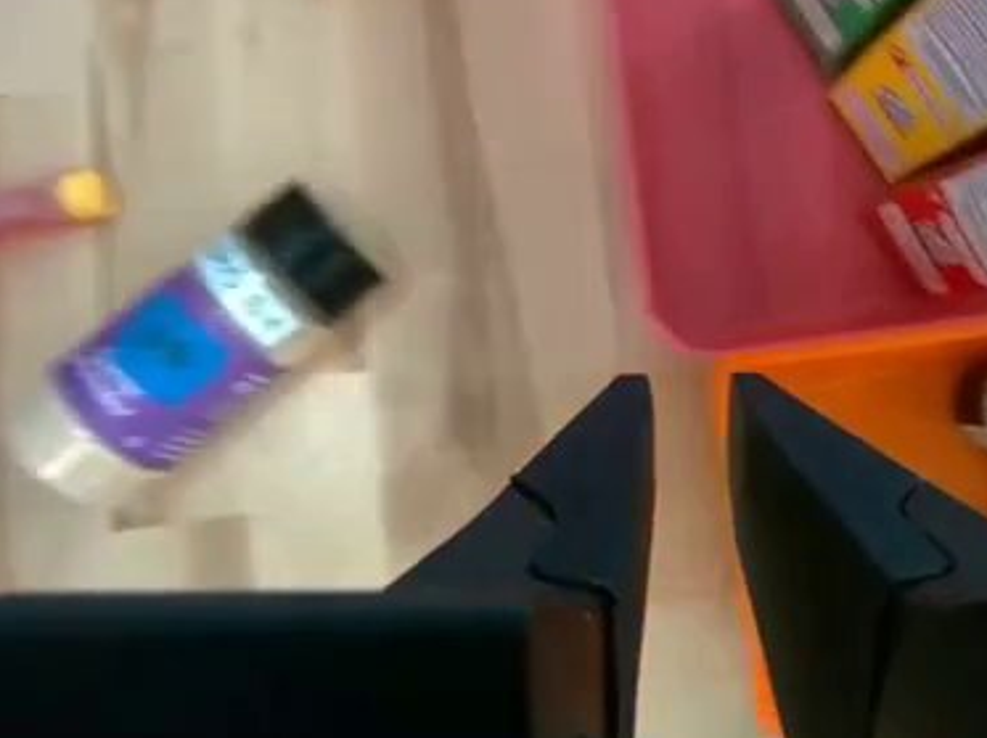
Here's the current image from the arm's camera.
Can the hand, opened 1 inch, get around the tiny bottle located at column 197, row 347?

No

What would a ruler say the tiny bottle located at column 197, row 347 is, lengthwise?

About 4.3 inches

